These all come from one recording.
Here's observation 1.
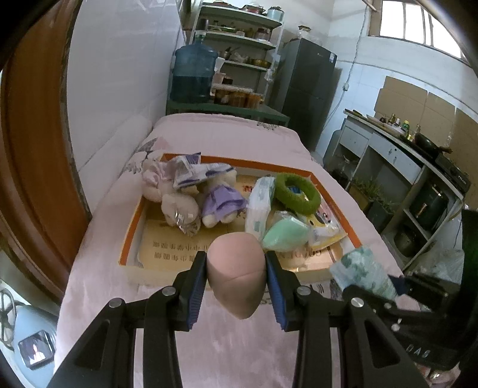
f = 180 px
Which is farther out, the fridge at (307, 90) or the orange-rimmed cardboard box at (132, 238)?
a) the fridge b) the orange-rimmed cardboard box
a
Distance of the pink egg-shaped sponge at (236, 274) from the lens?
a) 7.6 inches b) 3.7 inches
b
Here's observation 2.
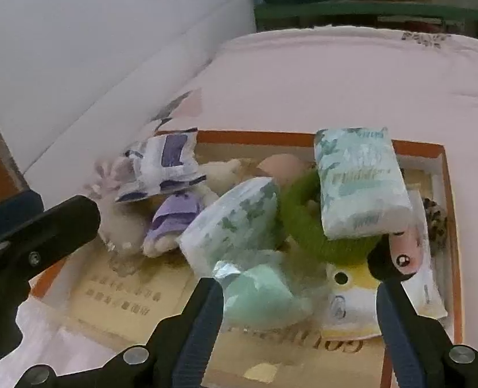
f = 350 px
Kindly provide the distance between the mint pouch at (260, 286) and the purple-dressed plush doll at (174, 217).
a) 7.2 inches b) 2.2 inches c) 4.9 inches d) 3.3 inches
d
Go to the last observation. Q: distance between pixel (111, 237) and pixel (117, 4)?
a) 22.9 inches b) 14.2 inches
b
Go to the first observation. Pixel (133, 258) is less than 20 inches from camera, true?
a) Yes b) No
a
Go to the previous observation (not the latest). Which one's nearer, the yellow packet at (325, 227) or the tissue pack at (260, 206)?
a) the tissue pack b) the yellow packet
a
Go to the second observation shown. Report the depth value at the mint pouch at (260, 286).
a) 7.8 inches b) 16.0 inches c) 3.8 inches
a
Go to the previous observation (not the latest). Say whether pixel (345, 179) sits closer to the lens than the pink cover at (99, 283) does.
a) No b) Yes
a
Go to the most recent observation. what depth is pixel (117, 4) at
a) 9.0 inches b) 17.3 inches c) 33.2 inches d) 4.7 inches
b
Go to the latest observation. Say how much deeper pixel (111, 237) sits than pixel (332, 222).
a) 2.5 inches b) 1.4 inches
a
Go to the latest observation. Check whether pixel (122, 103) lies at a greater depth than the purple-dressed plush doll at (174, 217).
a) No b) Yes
b
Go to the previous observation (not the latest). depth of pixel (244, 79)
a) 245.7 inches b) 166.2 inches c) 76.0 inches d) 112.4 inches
c
